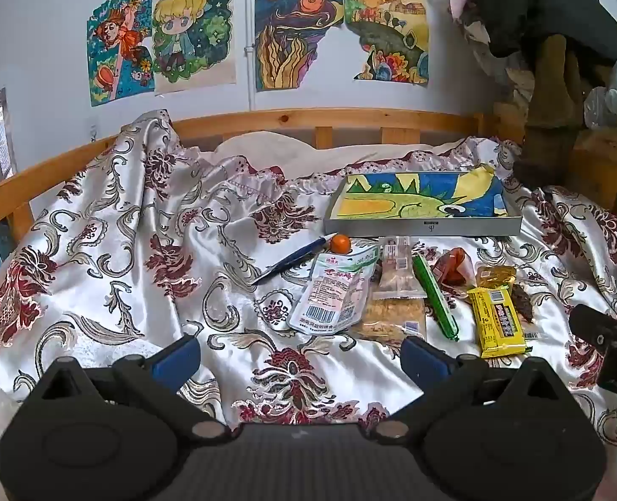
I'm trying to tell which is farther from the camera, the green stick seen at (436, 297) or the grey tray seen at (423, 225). The grey tray.
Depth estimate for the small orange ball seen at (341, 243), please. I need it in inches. 19.7 inches.
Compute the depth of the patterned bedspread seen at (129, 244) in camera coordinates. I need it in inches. 15.5 inches.
